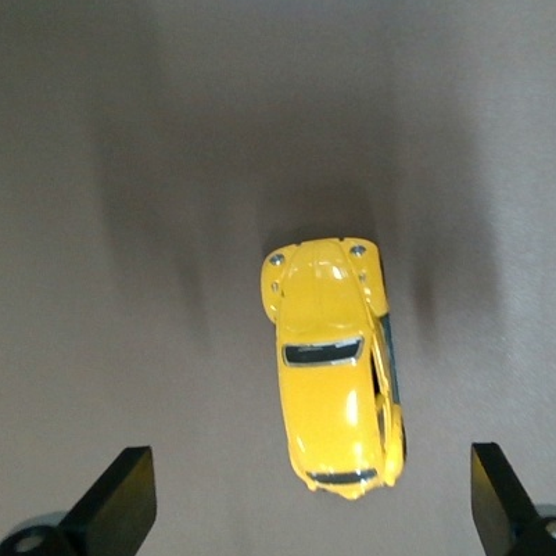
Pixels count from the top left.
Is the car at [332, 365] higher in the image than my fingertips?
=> yes
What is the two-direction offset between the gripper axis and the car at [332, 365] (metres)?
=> 0.005 to the right, 0.022 up
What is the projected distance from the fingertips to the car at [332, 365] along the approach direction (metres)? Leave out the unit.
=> 0.016
